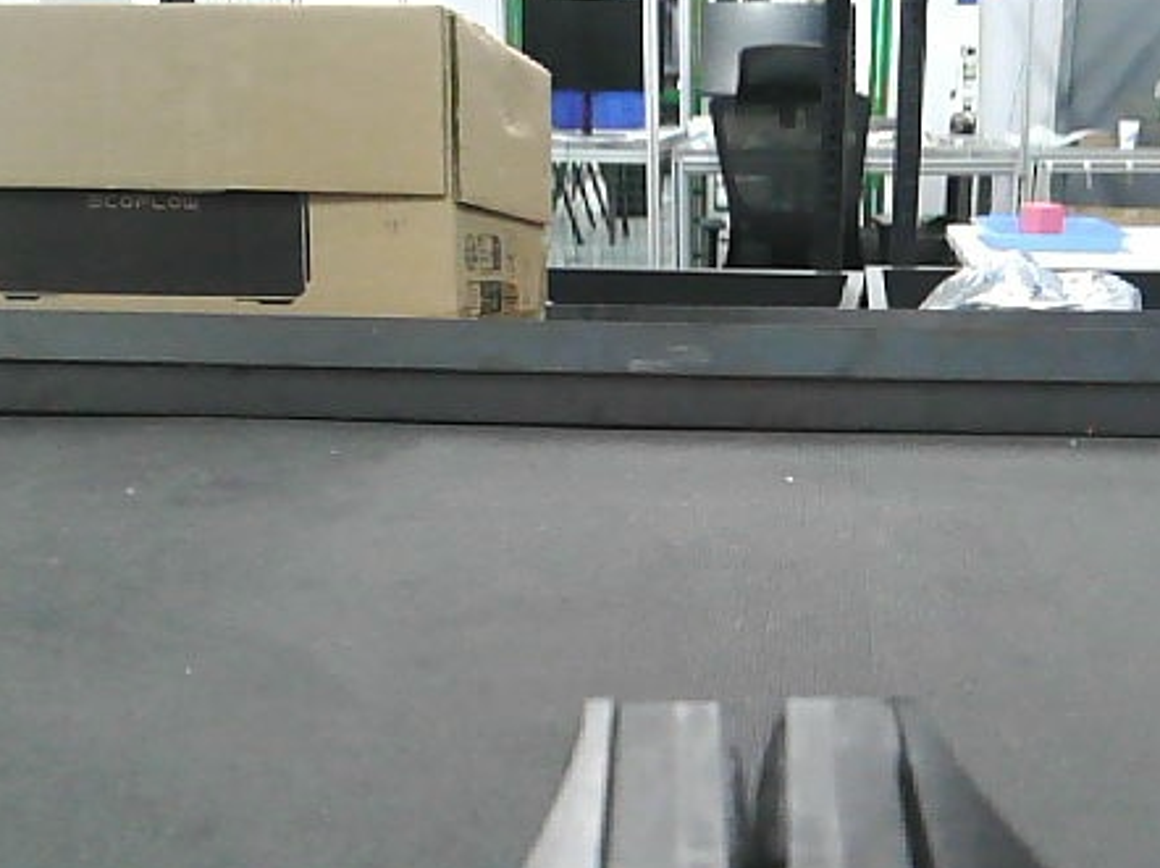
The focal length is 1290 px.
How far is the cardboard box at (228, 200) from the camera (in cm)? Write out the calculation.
Real size ≈ 21.6 cm
Edge pixels: (227, 309), (232, 5)
Size in pixels = √((232 − 227)² + (309 − 5)²) = 304 px
Depth = focal length × real size / size in pixels = 1290 × 21.6 / 304 = 91.7 cm
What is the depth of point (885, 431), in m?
0.92
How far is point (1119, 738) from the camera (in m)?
0.50
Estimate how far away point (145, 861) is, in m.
0.42
